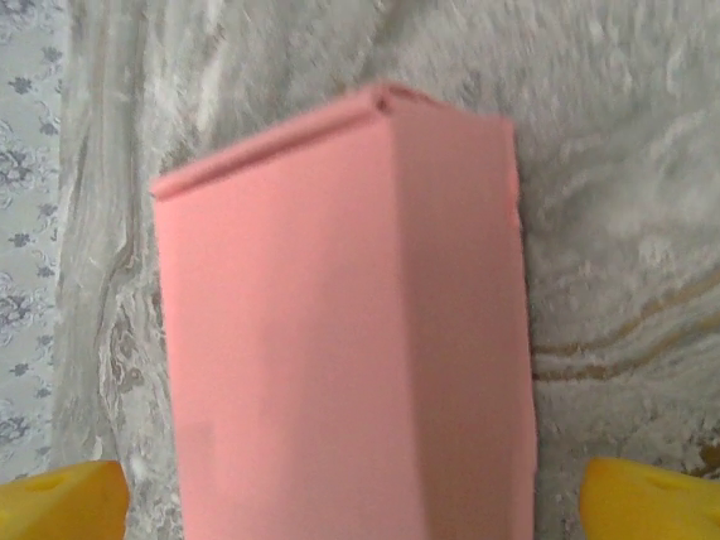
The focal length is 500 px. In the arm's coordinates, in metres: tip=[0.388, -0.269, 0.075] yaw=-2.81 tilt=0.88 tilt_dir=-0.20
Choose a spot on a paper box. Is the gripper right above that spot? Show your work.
Paper box: at (338, 366)
Spot straight below the gripper: (388, 474)
Error right in the image ≈ -0.012 m
Error up in the image ≈ 0.021 m
Image right, in the arm's axes = (cos(yaw), sin(yaw)) = (cos(-2.81), sin(-2.81)) = (-0.946, -0.326)
Image up, in the arm's axes = (-sin(yaw), cos(yaw)) = (0.326, -0.946)
Move = error right · image right + error up · image up = -0.012 · (-0.946, -0.326) + 0.021 · (0.326, -0.946) = (0.018, -0.016) m
New position = tip + move = (0.388, -0.269) + (0.018, -0.016) = (0.406, -0.285) m
Distance to move = √(0.018² + (-0.016)²) = 0.024 m
Lined up (within 0.02 m)? 0.024 ≥ 0.02, so no
